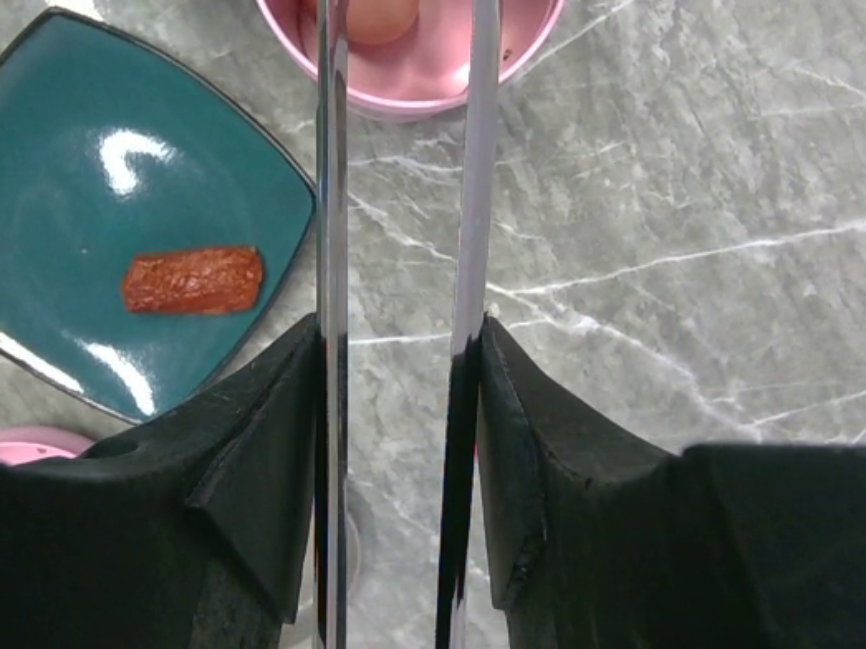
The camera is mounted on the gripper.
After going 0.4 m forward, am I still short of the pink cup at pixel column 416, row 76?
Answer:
no
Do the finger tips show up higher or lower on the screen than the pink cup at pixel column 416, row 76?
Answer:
lower
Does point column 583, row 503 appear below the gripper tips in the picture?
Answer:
yes
